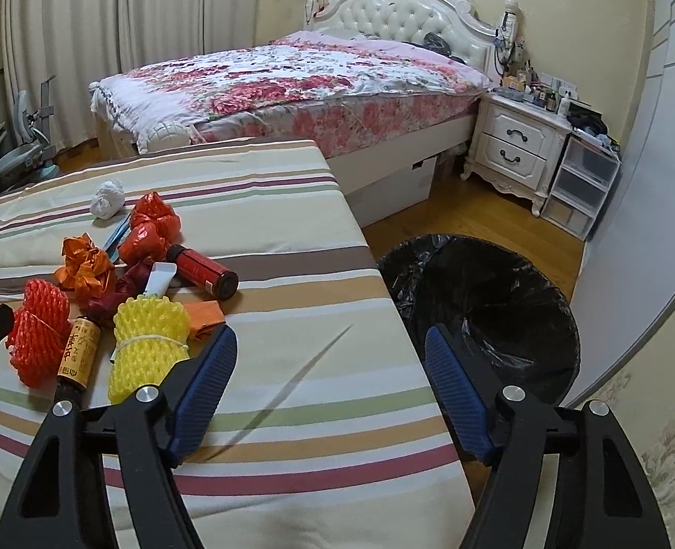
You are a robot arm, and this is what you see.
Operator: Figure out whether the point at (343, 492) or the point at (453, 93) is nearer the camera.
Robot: The point at (343, 492)
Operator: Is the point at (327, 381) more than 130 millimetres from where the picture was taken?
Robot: Yep
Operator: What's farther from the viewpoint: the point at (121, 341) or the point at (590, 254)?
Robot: The point at (590, 254)
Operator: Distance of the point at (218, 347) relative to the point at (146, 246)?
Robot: Approximately 180 millimetres
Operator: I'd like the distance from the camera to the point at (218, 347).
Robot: Approximately 99 millimetres
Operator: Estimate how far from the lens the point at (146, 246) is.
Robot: Approximately 228 millimetres
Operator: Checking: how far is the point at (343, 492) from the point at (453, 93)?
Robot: Approximately 1483 millimetres
